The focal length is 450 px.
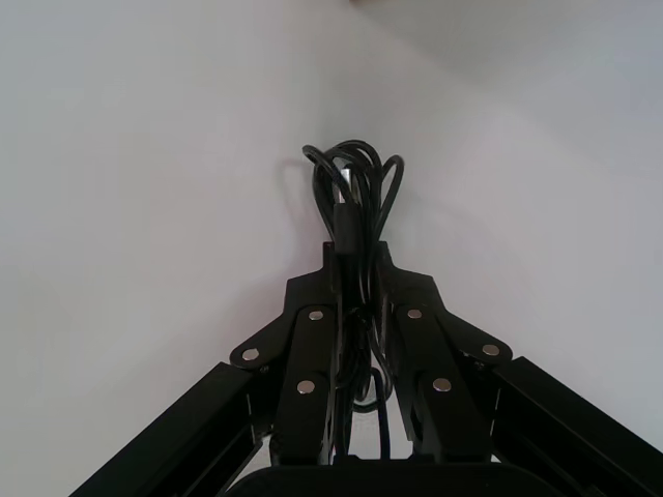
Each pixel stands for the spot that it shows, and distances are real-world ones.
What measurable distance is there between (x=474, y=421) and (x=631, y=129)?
0.916 ft

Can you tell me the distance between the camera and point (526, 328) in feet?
0.799

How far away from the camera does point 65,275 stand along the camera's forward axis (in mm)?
160

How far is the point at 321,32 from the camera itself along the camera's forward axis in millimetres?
202

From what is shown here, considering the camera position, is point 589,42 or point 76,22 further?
point 589,42

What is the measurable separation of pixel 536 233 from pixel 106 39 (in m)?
0.224

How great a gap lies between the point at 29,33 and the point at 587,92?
0.923 ft

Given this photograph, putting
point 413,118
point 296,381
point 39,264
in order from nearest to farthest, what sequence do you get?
1. point 296,381
2. point 39,264
3. point 413,118

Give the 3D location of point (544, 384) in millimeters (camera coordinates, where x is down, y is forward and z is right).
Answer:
(27, 90, 42)

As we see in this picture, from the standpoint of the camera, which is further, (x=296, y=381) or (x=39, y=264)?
(x=39, y=264)

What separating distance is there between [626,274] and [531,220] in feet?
0.271

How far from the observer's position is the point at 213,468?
3.30 inches

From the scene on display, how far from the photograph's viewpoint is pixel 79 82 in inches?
6.45

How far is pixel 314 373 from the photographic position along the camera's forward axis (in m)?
0.092

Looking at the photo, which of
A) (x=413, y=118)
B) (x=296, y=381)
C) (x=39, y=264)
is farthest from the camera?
(x=413, y=118)

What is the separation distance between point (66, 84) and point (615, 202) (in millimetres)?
293

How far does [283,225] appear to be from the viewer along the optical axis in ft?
0.631

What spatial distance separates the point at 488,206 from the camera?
236 millimetres

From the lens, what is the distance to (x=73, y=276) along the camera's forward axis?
161 millimetres

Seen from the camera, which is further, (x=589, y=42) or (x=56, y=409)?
(x=589, y=42)

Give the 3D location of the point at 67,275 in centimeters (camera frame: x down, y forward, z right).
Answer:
(1.0, 16.0, -9.5)

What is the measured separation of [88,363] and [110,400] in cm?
1.6

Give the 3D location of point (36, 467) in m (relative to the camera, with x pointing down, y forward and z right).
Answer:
(0.077, 0.155, -0.103)
